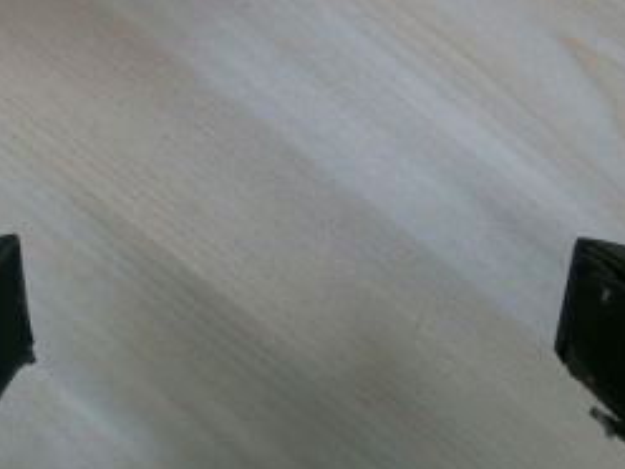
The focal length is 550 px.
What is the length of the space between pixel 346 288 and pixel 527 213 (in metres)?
0.05

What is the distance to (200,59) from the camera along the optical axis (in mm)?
135

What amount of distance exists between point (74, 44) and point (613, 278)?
125 millimetres

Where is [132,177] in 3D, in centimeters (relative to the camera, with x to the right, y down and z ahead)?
(-4.4, -1.4, 12.8)

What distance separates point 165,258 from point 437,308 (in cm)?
6.6

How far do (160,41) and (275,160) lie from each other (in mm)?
42

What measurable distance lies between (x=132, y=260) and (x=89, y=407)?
0.03m

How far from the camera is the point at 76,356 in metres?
0.12

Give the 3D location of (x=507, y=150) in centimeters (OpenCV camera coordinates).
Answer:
(4.9, -2.1, 14.5)

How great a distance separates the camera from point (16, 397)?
0.384 feet

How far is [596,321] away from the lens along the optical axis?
85 mm

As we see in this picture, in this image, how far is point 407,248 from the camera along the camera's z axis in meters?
0.14

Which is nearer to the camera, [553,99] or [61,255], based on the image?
[61,255]

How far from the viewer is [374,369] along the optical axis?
13.1 cm

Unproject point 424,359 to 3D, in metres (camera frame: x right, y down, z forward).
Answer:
(0.026, 0.029, 0.134)

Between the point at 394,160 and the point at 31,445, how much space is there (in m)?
0.11

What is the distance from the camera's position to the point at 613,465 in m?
0.14

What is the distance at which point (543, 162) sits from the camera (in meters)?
0.15

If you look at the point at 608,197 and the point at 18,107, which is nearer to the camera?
the point at 18,107

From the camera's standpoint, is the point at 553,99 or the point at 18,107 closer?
the point at 18,107

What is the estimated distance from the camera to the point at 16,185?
4.85 inches
